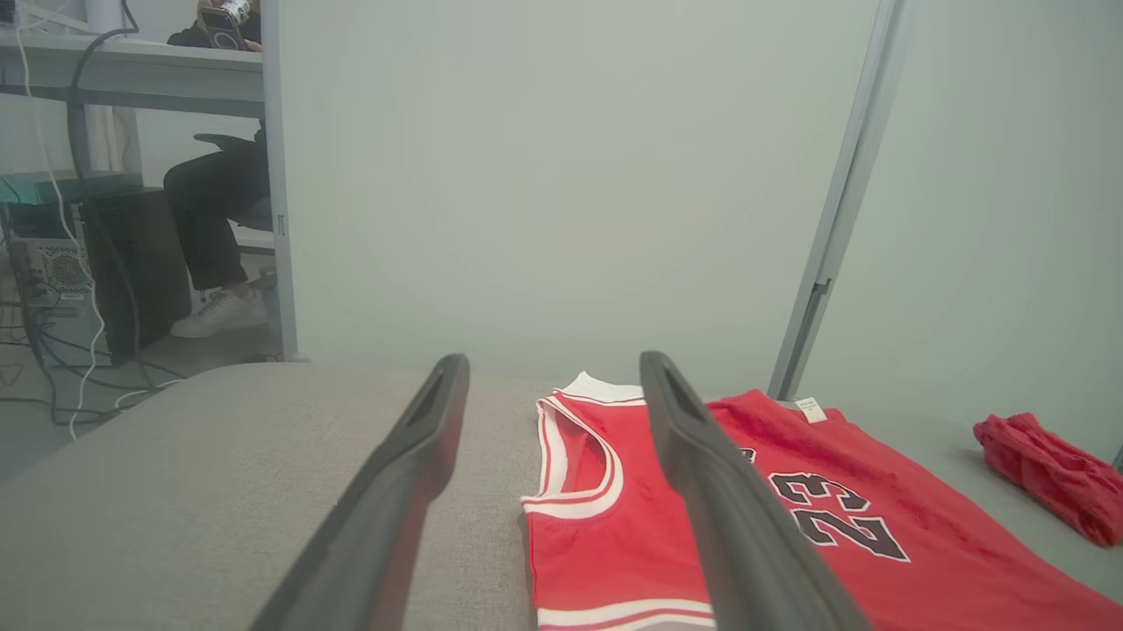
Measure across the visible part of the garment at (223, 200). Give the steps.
Physical size ≈ 43.4 cm
Edges: (210, 154), (245, 279)
Apparent size = √((245 - 210)² + (279 - 154)²) = 130 px
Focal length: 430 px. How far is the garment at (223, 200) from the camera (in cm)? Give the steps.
Depth = focal length · physical size / apparent size = 430 · 43.4 / 130 = 143.6 cm
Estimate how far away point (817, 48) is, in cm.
69.0
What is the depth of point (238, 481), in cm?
31.6
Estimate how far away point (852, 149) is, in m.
0.75
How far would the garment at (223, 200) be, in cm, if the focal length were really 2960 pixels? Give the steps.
Depth = focal length · physical size / apparent size = 2960 · 43.4 / 130 = 988.2 cm
